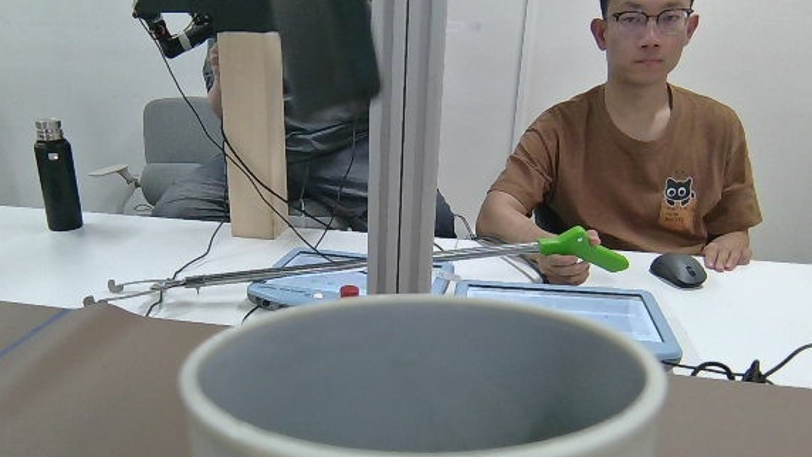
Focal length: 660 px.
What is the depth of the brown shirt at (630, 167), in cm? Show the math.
Physical size ~ 52.0 cm
Endpoints: (507, 163), (751, 172)
Size in pixels = sqrt((751 - 507)**2 + (172 - 163)**2) = 244 px
Distance from the camera = focal length * physical size / size in pixels = 660 * 52.0 / 244 = 140.7 cm
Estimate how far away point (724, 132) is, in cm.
137.7
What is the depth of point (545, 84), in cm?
234.2
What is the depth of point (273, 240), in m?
1.327
